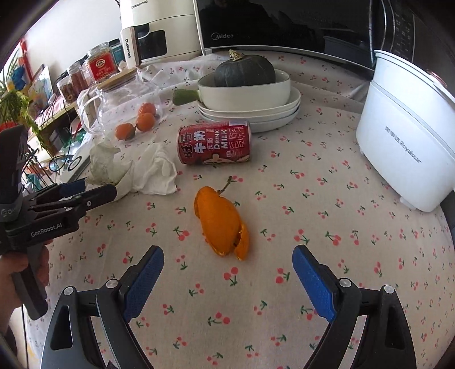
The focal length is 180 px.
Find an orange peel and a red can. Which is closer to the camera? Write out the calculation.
Orange peel: at (221, 221), depth ≈ 14.5 cm
Red can: at (215, 143), depth ≈ 18.6 cm
Compare the depths: 14.5 < 18.6
Closer to the camera: orange peel
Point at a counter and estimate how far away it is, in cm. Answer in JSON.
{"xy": [327, 199], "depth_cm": 17.3}
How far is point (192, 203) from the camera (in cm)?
18.8
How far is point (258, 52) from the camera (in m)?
0.251
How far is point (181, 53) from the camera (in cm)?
30.9
